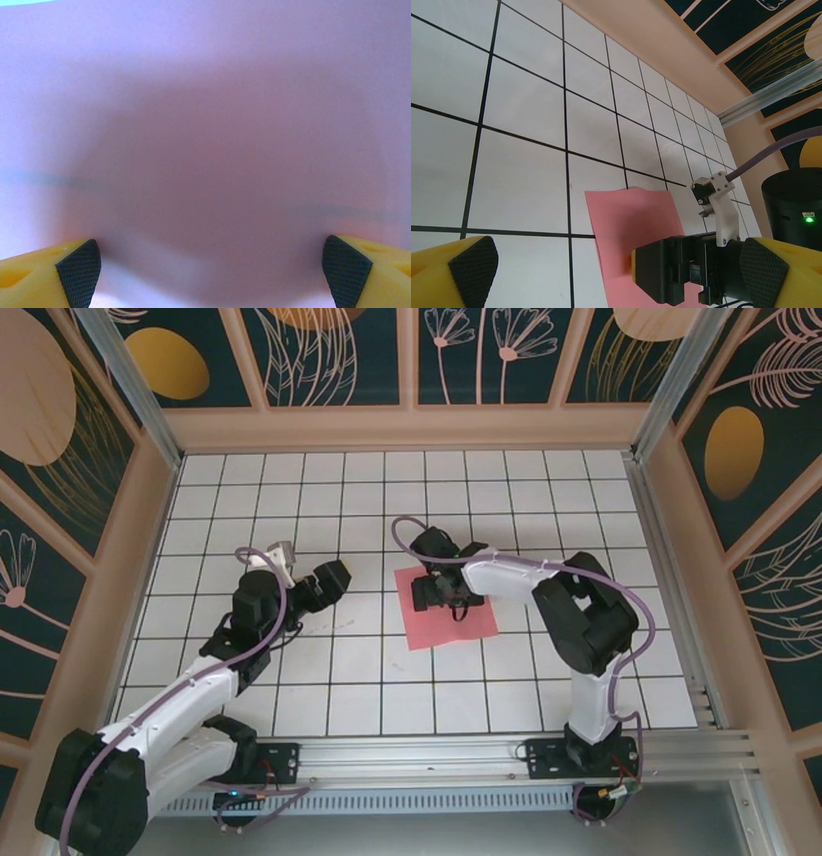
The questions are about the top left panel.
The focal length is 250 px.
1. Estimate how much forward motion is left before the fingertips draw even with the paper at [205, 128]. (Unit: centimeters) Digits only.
1.3
